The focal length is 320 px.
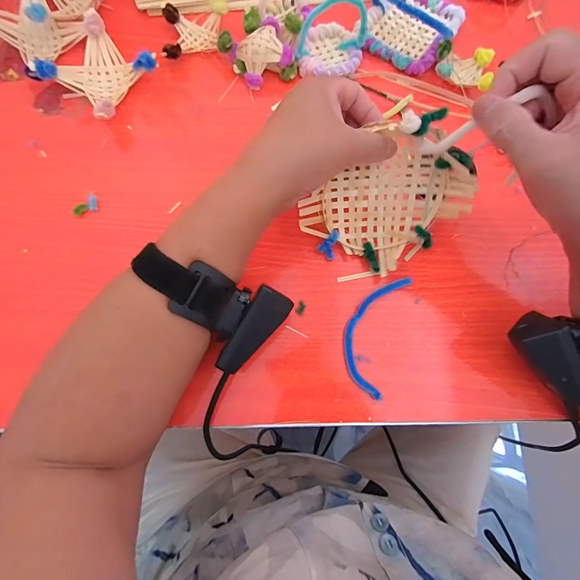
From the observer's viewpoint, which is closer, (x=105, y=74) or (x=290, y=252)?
(x=290, y=252)

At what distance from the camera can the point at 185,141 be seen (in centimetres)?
31.8

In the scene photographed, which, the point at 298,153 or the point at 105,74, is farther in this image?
the point at 105,74

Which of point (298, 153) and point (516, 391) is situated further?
point (516, 391)

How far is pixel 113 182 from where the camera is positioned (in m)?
0.308

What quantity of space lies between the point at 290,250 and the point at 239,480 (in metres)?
0.289

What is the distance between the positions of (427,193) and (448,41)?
0.183 m

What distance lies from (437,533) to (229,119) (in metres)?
0.387

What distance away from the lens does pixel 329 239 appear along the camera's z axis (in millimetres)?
284

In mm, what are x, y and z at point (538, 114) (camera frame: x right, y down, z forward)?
(158, -112, 207)

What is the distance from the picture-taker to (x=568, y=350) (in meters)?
0.228

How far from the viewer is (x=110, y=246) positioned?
29.5 cm

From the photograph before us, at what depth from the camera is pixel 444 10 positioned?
0.362 meters

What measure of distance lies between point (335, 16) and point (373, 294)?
1.034ft

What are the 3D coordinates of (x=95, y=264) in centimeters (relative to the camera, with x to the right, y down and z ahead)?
(-17.4, -2.3, 29.1)

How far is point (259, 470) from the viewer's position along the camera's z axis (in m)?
0.403

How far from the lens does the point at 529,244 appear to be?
29.9 cm

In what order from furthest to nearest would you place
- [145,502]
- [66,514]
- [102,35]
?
[145,502], [102,35], [66,514]

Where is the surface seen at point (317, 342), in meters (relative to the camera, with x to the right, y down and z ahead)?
(0.024, 0.045, 0.278)

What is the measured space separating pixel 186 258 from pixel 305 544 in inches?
7.42

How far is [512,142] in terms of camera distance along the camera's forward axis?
18.4 centimetres

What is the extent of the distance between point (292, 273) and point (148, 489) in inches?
14.08

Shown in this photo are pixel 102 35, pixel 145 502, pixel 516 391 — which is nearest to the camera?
pixel 516 391
